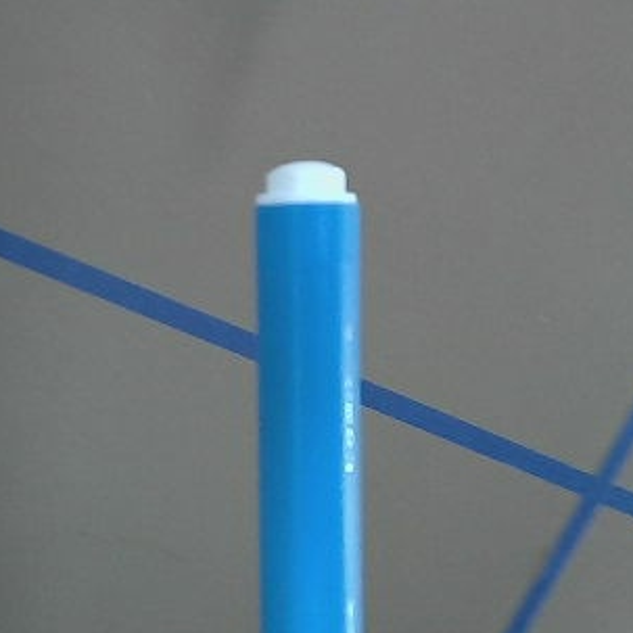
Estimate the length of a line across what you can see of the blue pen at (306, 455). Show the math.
Actual span ≈ 1.3 cm
Edge pixels: (259, 456), (357, 455)
Span in the image = sqrt((357 - 259)^2 + (456 - 455)^2) = 98 px
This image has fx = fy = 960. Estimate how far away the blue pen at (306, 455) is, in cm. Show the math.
Distance = focal length * actual span / span in the image = 960 * 1.3 / 98 = 12.7 cm
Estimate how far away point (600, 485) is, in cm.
43.9
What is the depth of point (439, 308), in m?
0.401
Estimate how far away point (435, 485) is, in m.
0.418
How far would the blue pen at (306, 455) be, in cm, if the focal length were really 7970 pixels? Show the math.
Distance = focal length * actual span / span in the image = 7970 * 1.3 / 98 = 105.7 cm
